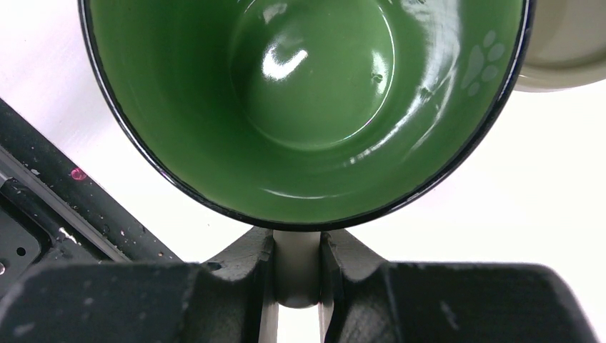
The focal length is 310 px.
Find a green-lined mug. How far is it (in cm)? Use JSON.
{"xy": [304, 107], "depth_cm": 14.1}
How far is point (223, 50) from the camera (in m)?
0.134
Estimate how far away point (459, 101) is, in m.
0.093
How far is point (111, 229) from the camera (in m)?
0.221
